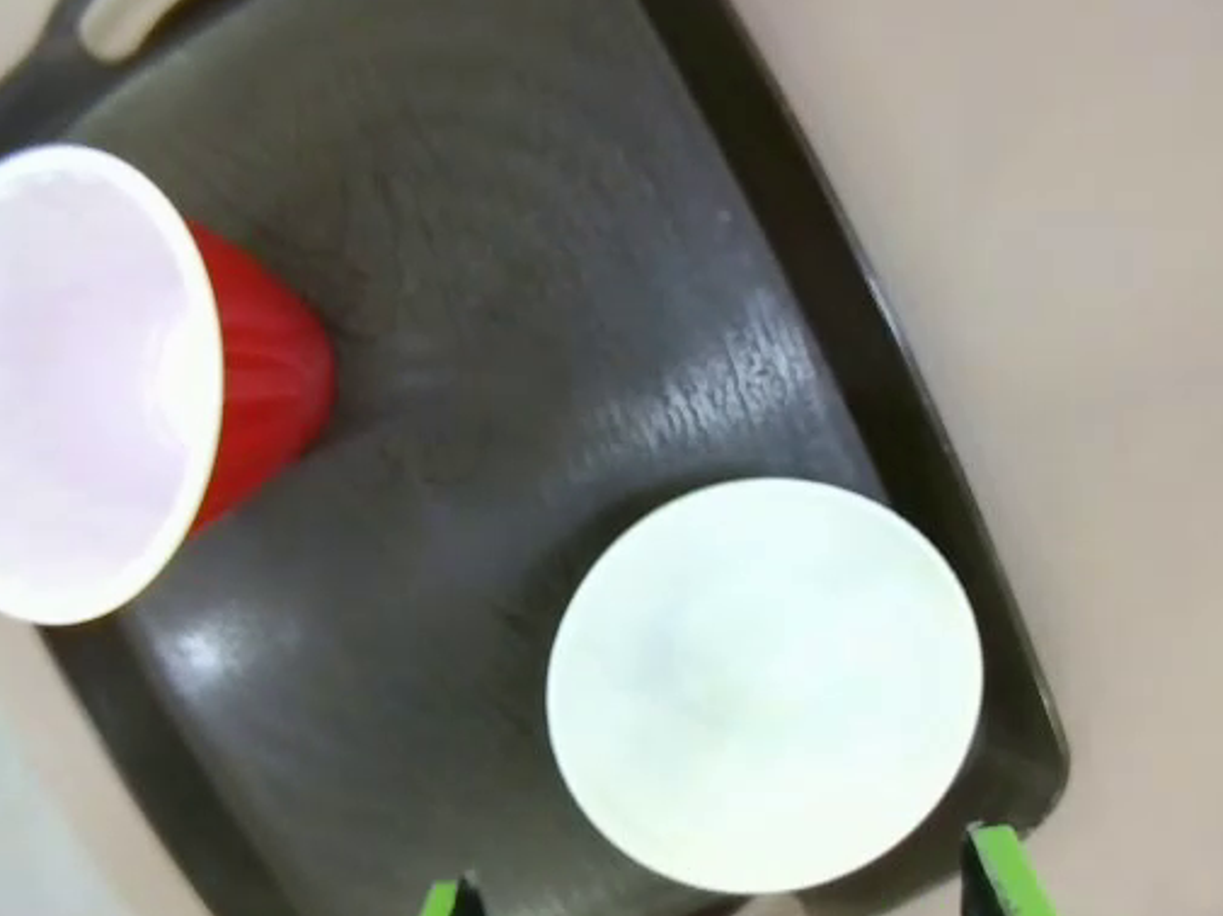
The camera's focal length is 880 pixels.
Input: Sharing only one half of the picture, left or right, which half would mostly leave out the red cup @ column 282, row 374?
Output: Right.
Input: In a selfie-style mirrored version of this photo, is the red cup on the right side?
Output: Yes.
